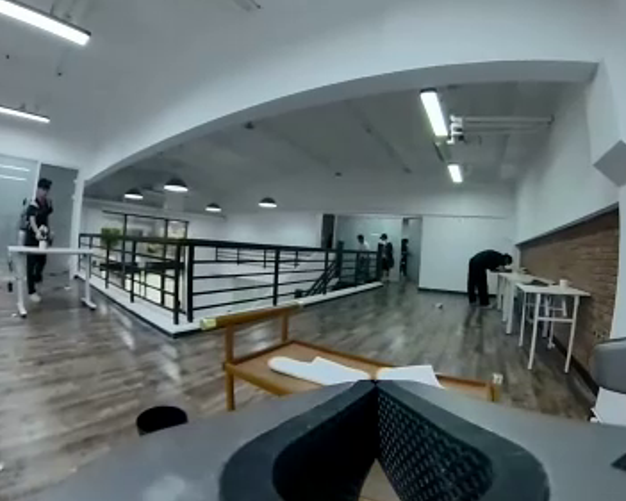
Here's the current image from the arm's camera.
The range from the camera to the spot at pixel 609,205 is 3.8ft.
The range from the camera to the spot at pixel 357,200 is 19.2ft.
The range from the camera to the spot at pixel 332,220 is 17.6ft.
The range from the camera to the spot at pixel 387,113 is 13.0ft.
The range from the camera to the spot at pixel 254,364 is 2.4ft.
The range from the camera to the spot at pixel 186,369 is 6.5ft.
